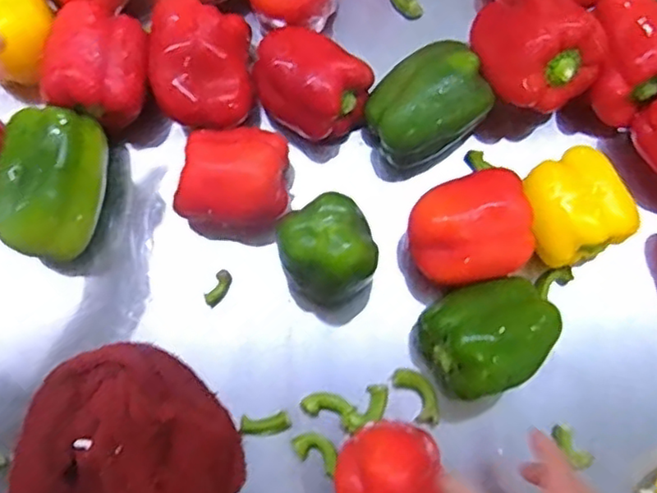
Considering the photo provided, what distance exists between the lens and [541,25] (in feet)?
1.505

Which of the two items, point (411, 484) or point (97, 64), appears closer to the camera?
point (411, 484)

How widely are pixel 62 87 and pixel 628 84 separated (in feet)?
1.426

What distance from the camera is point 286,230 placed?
16.97 inches

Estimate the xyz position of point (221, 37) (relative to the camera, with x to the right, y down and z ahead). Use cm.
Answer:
(-8.3, -16.3, 49.1)

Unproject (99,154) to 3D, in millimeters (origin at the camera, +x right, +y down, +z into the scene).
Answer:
(-175, -71, 483)

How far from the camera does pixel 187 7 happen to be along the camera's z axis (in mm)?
481

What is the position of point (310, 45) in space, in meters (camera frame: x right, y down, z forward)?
(-0.014, -0.154, 0.483)

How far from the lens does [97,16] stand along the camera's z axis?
48.4 centimetres

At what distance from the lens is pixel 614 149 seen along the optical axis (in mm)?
555

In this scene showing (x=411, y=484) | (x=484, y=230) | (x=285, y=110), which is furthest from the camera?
(x=285, y=110)

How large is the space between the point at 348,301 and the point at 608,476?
0.241 meters

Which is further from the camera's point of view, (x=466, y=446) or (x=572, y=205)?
(x=466, y=446)

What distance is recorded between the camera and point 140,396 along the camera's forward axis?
45.6 cm

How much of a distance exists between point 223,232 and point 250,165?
0.072 m

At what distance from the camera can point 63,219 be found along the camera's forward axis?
474 millimetres

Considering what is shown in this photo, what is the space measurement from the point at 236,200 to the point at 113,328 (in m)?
0.149

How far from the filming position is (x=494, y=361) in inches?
16.98

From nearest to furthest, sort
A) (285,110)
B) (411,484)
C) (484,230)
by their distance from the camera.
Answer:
(411,484) → (484,230) → (285,110)

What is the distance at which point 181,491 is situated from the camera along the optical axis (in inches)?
17.53

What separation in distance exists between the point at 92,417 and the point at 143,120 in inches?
9.53

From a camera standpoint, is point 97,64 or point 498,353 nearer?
point 498,353

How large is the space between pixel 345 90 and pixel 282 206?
10.3 centimetres
